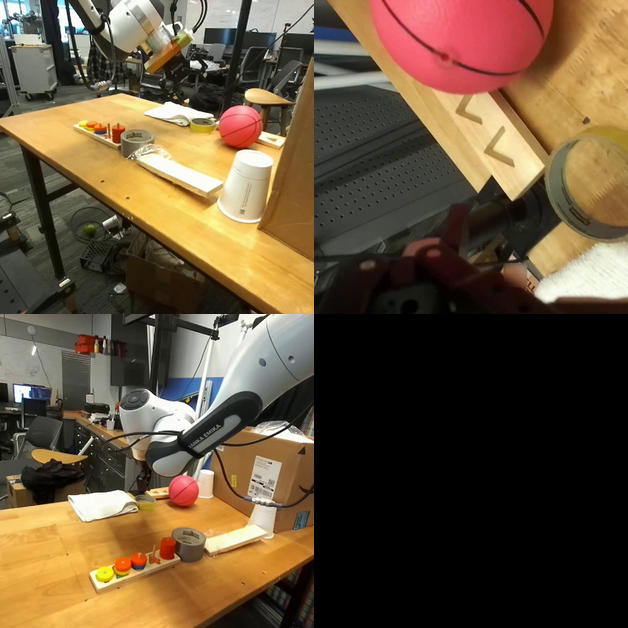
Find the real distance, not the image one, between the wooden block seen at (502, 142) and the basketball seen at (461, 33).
Close to 12.6 cm.
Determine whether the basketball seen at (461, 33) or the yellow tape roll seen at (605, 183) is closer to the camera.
Going with the basketball.
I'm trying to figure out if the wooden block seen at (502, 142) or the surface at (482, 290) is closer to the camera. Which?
The surface at (482, 290) is the nearer one.
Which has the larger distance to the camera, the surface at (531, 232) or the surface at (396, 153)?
The surface at (396, 153), by depth.
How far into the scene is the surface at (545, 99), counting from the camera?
29.6 cm from the camera.
